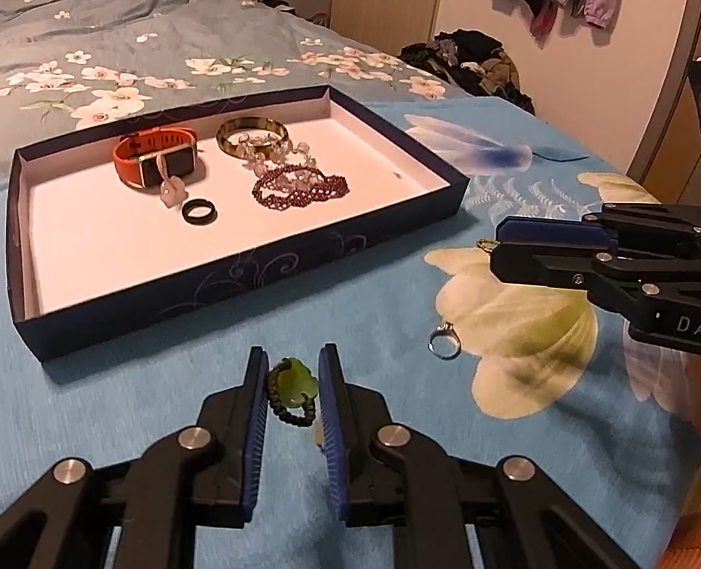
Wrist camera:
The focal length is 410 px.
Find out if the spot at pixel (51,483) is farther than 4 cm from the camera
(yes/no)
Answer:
yes
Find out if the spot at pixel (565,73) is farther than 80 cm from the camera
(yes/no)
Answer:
yes
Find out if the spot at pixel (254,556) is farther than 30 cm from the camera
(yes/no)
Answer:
no
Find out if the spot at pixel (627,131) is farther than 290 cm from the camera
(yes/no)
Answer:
no
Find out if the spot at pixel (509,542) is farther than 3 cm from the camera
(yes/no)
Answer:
yes
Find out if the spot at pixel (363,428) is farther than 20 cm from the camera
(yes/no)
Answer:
no
